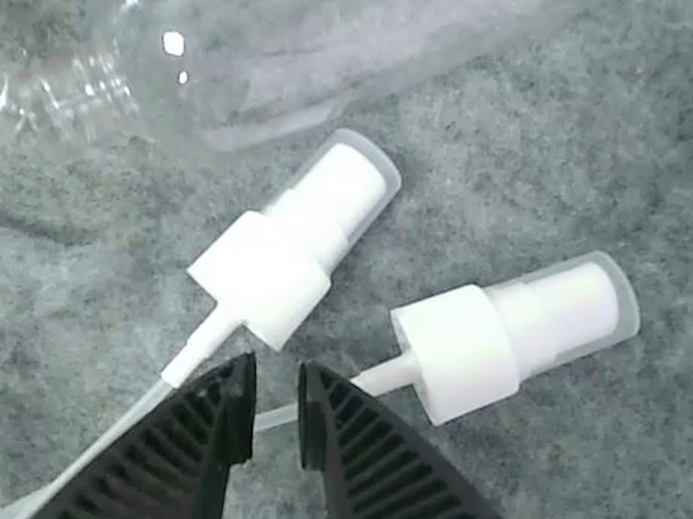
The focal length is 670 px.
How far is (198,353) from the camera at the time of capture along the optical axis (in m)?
0.14

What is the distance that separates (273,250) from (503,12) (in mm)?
77

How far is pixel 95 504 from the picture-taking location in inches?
3.51

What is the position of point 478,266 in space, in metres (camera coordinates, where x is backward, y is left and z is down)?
(-0.144, -0.028, 0.002)

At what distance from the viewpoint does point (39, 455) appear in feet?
0.44

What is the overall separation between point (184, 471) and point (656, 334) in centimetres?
10.1

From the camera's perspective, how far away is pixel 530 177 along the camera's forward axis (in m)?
0.15

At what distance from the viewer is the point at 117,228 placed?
0.14 meters

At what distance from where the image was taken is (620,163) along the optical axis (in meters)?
0.15

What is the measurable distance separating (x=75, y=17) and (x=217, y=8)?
0.102 feet

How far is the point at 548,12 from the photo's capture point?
0.15m

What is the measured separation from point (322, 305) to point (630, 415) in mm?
68

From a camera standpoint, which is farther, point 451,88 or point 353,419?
point 451,88

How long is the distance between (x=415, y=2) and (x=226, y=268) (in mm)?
75

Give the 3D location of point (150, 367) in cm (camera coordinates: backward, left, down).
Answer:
(-13.8, 4.1, 2.2)

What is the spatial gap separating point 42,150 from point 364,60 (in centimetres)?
7.2

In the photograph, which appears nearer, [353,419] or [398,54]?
[353,419]

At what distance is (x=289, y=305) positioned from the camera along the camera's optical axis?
0.12 meters

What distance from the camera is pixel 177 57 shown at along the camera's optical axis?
147 mm

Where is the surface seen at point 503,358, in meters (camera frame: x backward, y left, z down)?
(-0.125, -0.029, 0.018)
